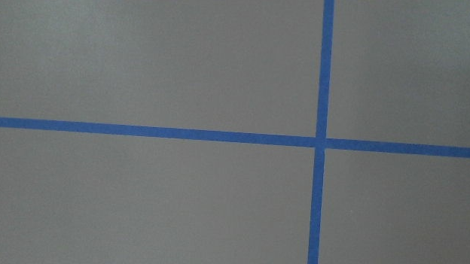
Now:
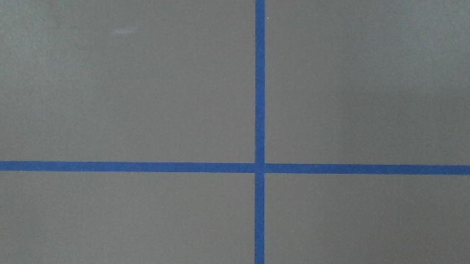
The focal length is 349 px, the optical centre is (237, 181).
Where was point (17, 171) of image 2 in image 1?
[69, 133]
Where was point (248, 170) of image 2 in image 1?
[308, 144]
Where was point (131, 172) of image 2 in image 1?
[185, 140]
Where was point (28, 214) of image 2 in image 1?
[79, 177]
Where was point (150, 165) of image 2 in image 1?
[205, 134]
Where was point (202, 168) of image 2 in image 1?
[259, 140]
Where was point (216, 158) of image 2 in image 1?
[275, 130]
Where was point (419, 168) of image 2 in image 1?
out of view
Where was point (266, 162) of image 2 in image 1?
[327, 136]
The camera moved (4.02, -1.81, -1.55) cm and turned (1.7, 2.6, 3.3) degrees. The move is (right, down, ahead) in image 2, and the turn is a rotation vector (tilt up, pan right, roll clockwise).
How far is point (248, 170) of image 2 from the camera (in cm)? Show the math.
Match in image 1: (308, 144)
Lens distortion: small
With the camera's turn undone = (308, 144) rotated by (-1.7, -2.6, -3.3) degrees = (290, 151)
Disparity in x = 290 - 248 = 42 px
Pixels from centre = 290 - 237 = 53 px
Depth = (focal length * move right - pixels from centre * move ahead) / disparity = (349 * 4.02 - 53 * (-1.55)) / 42 = (1402.98 - (-82.15)) / 42 = 1485.13 / 42 = 35.4 cm
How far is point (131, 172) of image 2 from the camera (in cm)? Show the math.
Match in image 1: (185, 140)
Lens distortion: small
With the camera's turn undone = (185, 140) rotated by (-1.7, -2.6, -3.3) degrees = (167, 154)
Disparity in x = 167 - 131 = 36 px
Pixels from centre = 167 - 237 = -70 px
Depth = (focal length * move right - pixels from centre * move ahead) / disparity = (349 * 4.02 - (-70) * (-1.55)) / 36 = (1402.98 - 108.5) / 36 = 1294.48 / 36 = 36.0 cm
